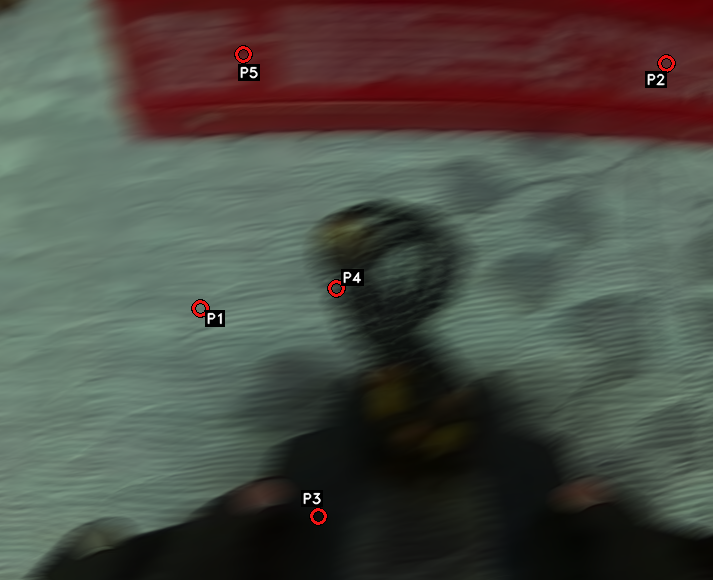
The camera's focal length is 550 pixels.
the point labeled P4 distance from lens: 0.138 metres
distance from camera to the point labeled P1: 0.144 metres
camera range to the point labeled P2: 0.151 metres
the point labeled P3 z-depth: 0.078 metres
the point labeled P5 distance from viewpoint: 0.154 metres
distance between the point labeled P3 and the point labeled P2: 0.171 metres
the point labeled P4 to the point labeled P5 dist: 0.079 metres
